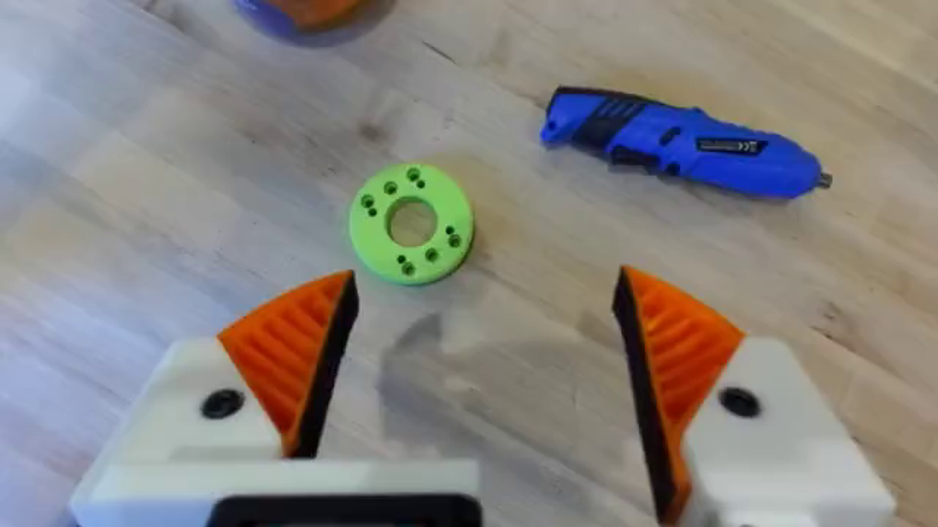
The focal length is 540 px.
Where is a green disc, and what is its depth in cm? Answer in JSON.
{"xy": [412, 265], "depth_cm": 38.3}
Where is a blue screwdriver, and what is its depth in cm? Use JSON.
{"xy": [650, 133], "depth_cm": 38.0}
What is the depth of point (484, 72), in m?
0.423
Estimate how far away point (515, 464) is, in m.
0.382
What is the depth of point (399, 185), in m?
0.387
